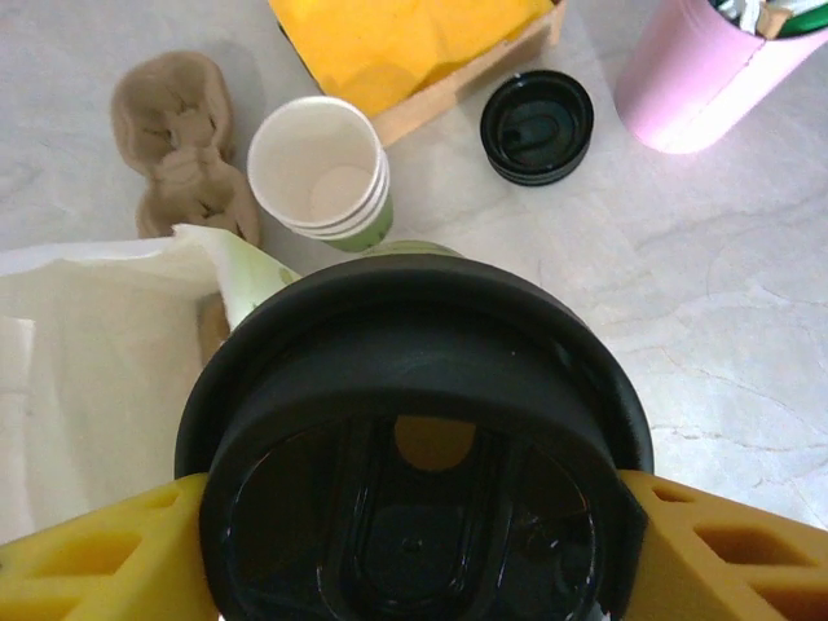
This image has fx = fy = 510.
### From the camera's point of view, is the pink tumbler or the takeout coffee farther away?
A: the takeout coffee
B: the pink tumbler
B: the pink tumbler

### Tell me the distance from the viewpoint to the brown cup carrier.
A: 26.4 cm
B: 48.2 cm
B: 48.2 cm

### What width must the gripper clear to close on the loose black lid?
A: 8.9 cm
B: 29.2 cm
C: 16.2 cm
A: 8.9 cm

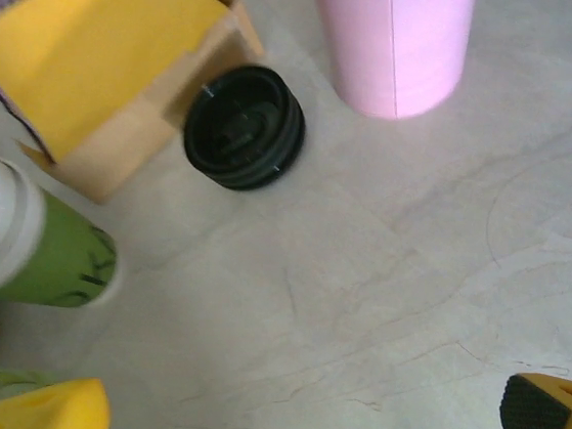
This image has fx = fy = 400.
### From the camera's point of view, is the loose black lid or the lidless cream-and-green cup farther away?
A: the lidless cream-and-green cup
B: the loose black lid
B: the loose black lid

